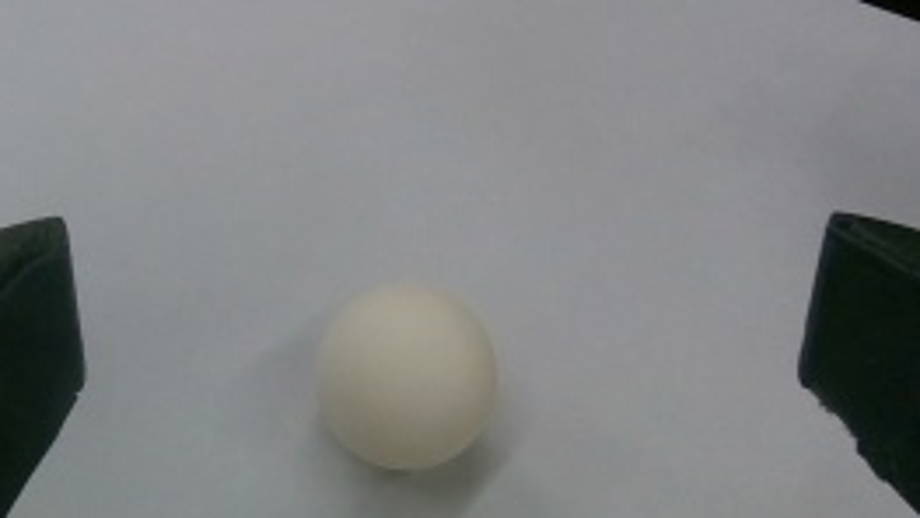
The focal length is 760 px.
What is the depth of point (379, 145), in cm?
27.2
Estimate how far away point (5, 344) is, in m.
0.069
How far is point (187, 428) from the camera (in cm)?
17.6
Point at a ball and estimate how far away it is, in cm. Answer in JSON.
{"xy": [404, 376], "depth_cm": 15.2}
